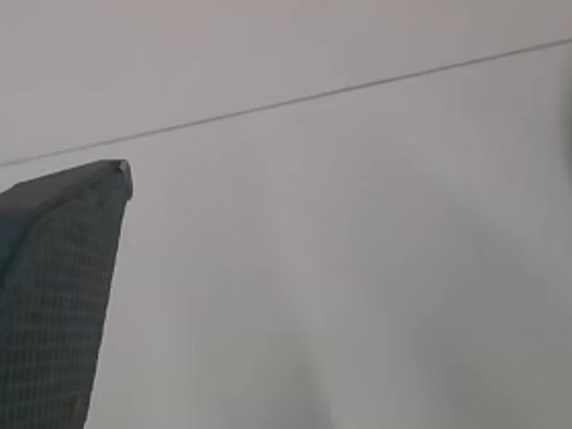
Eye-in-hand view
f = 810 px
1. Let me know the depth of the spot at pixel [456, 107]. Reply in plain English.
Seen from the camera, the spot at pixel [456, 107] lies at a depth of 9.5 in.
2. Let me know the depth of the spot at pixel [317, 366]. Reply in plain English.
Seen from the camera, the spot at pixel [317, 366] lies at a depth of 7.5 in.
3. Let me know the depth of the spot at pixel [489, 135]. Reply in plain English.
Seen from the camera, the spot at pixel [489, 135] lies at a depth of 9.1 in.
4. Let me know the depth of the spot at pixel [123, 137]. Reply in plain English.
Seen from the camera, the spot at pixel [123, 137] lies at a depth of 9.7 in.
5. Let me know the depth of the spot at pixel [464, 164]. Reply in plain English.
Seen from the camera, the spot at pixel [464, 164] lies at a depth of 8.9 in.
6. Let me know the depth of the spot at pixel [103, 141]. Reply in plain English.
Seen from the camera, the spot at pixel [103, 141] lies at a depth of 9.7 in.
